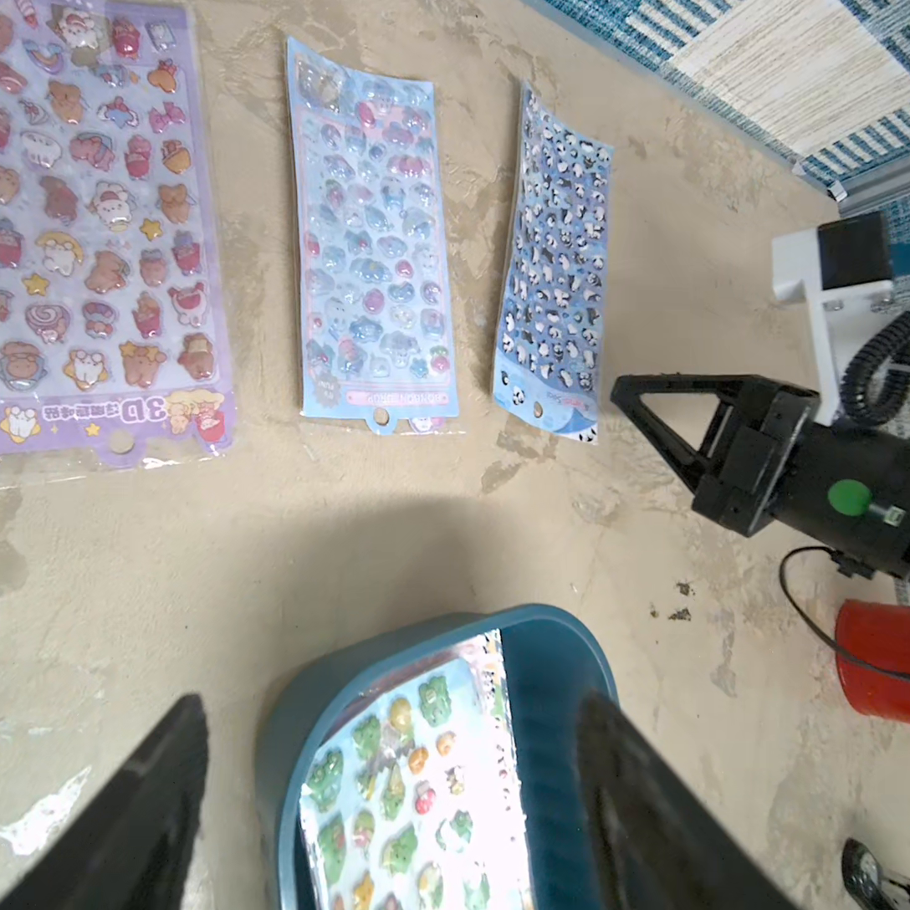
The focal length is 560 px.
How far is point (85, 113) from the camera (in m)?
0.24
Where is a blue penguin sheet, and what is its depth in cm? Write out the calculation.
Pixel: (553, 301)
Edge pixels: (543, 429), (565, 124)
Size in pixels = sqrt((565 - 543)**2 + (429 - 124)**2) = 306 px
Actual size ~ 21.1 cm
Depth = focal length * actual size / size in pixels = 560 * 21.1 / 306 = 38.6 cm
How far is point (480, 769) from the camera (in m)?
0.25
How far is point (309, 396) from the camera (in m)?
0.27
